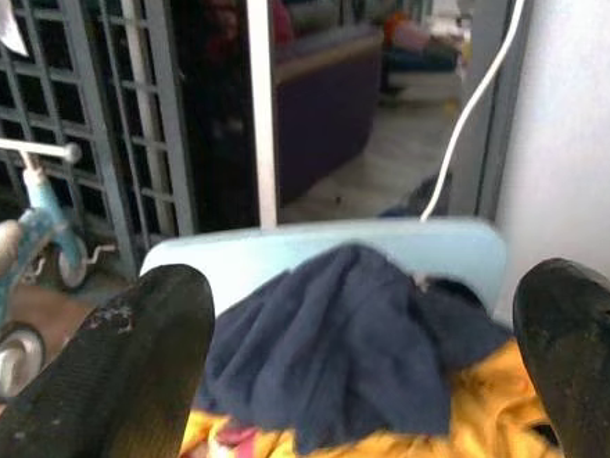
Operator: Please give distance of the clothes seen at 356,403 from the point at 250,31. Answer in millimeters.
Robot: Approximately 992 millimeters.
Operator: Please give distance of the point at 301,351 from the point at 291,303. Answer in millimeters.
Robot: Approximately 38 millimeters.
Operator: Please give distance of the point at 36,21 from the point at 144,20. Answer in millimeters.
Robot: Approximately 264 millimeters.
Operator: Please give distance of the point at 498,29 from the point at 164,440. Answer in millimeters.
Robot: Approximately 849 millimeters.
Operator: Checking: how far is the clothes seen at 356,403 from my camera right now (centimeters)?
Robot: The camera is 29.7 centimeters from the clothes seen at 356,403.
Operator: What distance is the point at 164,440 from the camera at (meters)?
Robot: Roughly 0.076 meters.
